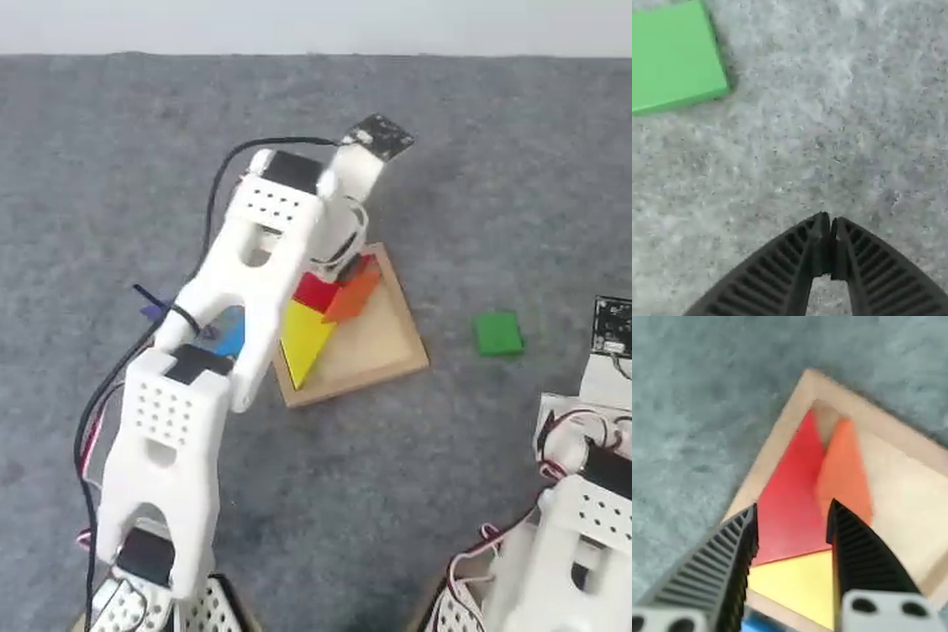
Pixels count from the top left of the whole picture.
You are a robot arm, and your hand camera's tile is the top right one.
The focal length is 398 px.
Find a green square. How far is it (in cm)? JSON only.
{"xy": [666, 55], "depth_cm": 14.2}
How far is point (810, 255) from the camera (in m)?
0.113
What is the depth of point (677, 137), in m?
0.147
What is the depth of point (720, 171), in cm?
14.6
